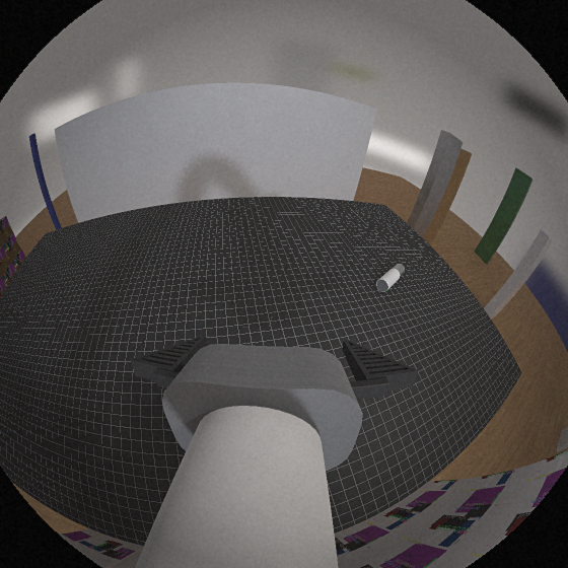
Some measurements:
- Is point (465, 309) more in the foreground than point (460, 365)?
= no
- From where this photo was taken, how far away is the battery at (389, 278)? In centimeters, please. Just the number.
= 28.4
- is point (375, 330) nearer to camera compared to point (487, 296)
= yes
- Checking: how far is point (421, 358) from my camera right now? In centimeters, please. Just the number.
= 21.5
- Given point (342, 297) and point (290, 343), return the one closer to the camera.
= point (290, 343)
